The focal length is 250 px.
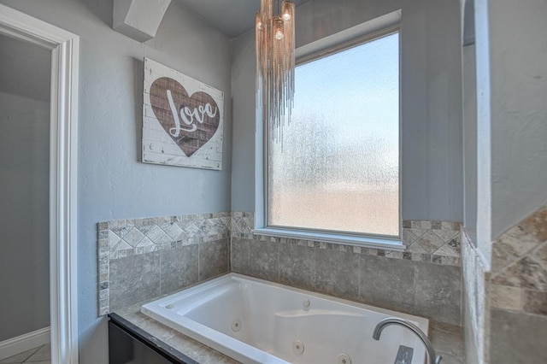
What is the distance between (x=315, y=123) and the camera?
2.17 m

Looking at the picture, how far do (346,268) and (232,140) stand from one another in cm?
154

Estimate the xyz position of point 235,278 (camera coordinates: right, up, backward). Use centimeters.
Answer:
(-33, -84, -223)

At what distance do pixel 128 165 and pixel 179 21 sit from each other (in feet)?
4.10

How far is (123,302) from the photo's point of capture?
1690 millimetres

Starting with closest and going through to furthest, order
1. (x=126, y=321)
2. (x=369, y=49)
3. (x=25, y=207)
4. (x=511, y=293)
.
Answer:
(x=511, y=293), (x=126, y=321), (x=369, y=49), (x=25, y=207)

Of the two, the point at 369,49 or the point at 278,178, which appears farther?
the point at 278,178

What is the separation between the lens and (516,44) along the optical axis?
0.48 m

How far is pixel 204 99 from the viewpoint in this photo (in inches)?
87.5

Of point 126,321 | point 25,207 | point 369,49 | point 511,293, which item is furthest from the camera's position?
point 25,207

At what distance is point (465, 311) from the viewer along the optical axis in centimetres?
124

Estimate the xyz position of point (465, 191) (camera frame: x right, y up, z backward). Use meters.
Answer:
(1.02, -0.05, -1.35)

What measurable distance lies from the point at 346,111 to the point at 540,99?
1595 millimetres

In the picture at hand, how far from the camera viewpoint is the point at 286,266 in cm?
208

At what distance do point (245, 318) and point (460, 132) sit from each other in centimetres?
198

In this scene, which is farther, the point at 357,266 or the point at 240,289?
the point at 240,289

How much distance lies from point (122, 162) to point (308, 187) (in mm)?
1407

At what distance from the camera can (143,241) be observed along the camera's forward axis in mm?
1806

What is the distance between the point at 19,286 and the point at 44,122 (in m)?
1.47

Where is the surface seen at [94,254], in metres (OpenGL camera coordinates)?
(-1.11, -0.45, -1.57)

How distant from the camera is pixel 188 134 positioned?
208 centimetres

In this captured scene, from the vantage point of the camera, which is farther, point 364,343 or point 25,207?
point 25,207

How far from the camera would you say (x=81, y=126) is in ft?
5.02
